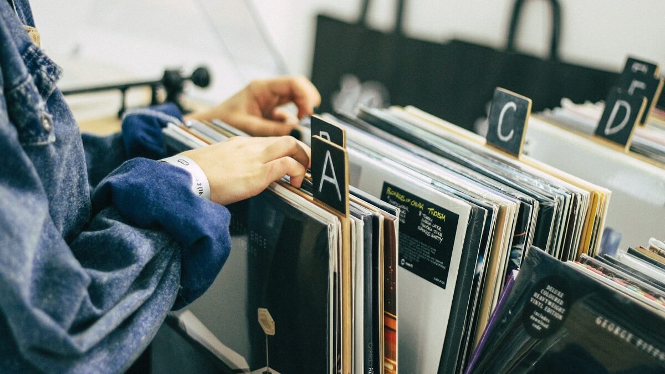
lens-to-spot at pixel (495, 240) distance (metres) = 0.950
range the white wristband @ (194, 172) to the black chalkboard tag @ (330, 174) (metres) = 0.158
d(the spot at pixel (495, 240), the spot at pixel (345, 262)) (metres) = 0.185
